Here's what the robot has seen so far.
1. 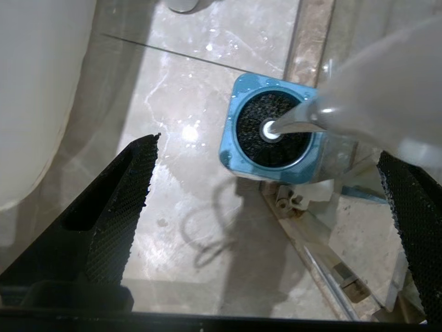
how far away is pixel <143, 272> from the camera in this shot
Pixel <143, 272> is at a depth of 498 millimeters.
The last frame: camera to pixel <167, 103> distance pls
The camera is separated from pixel <167, 103> by 477 millimeters.
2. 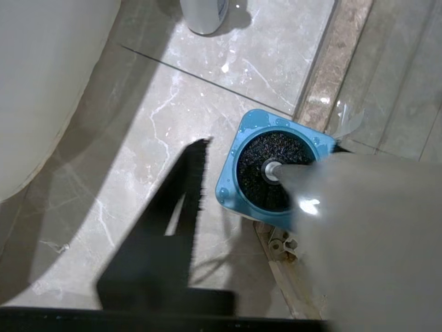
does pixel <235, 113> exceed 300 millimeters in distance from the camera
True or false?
True
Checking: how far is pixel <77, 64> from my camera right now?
Pixel <77, 64> appears at a camera distance of 422 millimeters.
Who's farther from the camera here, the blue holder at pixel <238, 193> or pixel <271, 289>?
When the blue holder at pixel <238, 193> and pixel <271, 289> are compared by camera distance, the farther is pixel <271, 289>.
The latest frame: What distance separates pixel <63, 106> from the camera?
The photo places pixel <63, 106> at a depth of 436 millimeters.
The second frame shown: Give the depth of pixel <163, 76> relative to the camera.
The z-distance from the camera to pixel <163, 76> is 463 millimeters.
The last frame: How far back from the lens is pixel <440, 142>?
In camera coordinates, pixel <440, 142> has a depth of 432 millimeters.
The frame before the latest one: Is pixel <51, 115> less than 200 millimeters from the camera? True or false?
False
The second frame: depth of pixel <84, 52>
Pixel <84, 52> is at a depth of 423 millimeters.
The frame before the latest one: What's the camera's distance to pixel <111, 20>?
The distance between the lens and pixel <111, 20> is 473 millimeters.
